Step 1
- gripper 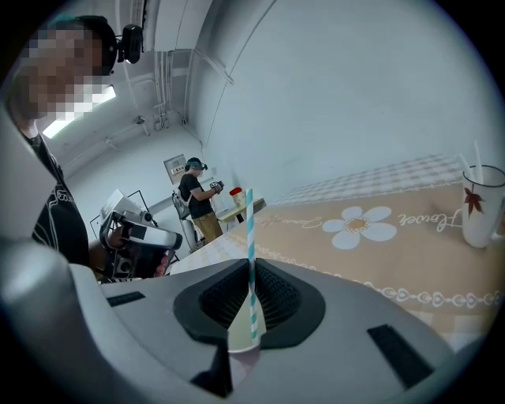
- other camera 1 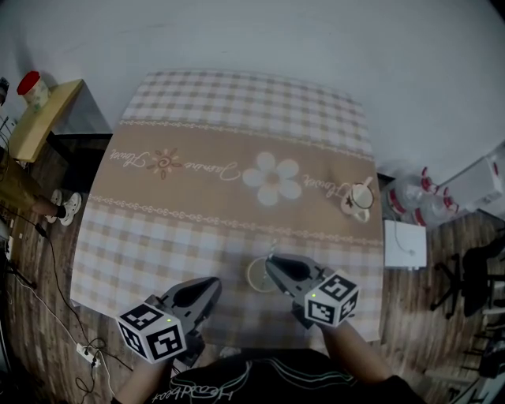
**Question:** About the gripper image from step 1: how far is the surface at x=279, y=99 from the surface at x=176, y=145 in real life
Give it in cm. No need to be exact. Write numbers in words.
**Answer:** two hundred thirty-seven centimetres

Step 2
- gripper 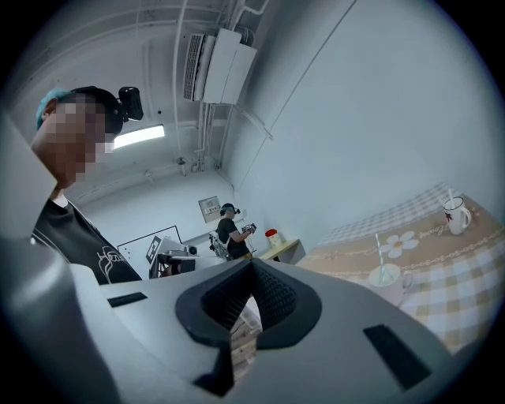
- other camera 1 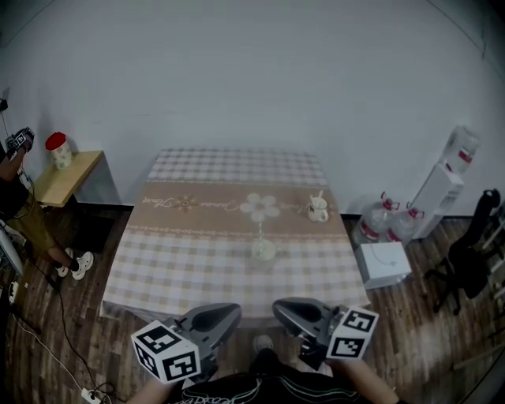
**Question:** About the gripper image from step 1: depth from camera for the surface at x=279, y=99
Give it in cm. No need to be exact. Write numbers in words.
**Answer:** seventy centimetres

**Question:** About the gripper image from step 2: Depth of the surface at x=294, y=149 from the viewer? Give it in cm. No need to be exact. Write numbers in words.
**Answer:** one hundred nineteen centimetres

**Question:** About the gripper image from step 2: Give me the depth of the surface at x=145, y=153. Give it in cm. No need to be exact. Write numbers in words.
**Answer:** one hundred seventy-five centimetres

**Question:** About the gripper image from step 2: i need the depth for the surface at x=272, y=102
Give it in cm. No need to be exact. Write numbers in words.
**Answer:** one hundred seventeen centimetres

